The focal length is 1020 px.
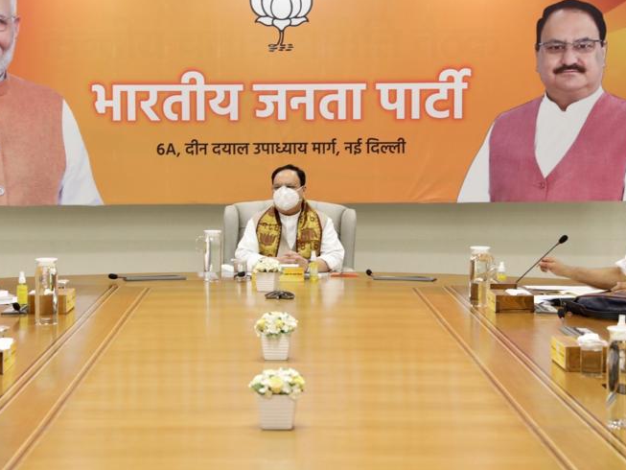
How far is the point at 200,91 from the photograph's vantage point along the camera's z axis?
21.3 feet

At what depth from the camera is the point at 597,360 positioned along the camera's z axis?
108 inches

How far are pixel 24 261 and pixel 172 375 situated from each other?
4.31 meters

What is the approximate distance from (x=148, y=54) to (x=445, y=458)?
16.0 ft

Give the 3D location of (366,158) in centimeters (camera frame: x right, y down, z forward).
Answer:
(34, -49, 659)

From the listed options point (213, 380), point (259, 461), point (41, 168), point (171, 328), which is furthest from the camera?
point (41, 168)

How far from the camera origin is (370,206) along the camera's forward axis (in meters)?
6.95

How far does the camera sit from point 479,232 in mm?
6975

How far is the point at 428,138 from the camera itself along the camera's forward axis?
6606mm

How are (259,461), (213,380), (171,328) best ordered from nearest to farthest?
(259,461)
(213,380)
(171,328)

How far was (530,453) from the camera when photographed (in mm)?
2072

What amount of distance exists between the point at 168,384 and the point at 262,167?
3.99 metres

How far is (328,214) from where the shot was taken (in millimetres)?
5928

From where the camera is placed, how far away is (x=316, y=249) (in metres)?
5.69

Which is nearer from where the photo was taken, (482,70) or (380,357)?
(380,357)

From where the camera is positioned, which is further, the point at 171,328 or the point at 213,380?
the point at 171,328

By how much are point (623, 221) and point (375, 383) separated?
468cm

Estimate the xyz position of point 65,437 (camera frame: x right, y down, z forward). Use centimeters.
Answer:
(-52, 43, 214)

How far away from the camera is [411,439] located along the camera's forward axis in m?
2.16

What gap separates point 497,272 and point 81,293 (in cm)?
190

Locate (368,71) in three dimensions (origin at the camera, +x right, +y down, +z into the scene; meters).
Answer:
(0.35, -1.04, 6.54)

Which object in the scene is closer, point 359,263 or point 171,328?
point 171,328

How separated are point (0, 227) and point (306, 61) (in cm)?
232
